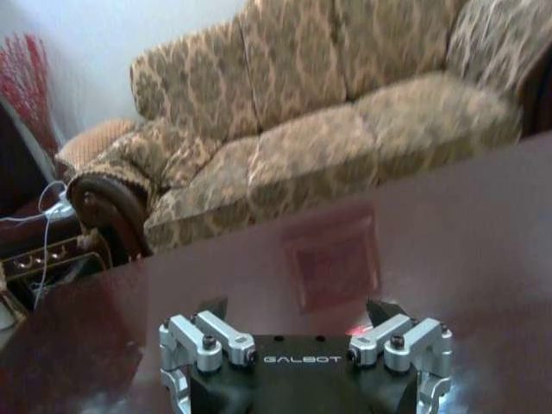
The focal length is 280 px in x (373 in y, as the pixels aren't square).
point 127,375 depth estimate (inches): 23
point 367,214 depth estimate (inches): 29
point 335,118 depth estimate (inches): 59
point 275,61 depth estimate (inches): 66
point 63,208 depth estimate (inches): 61
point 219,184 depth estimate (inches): 54
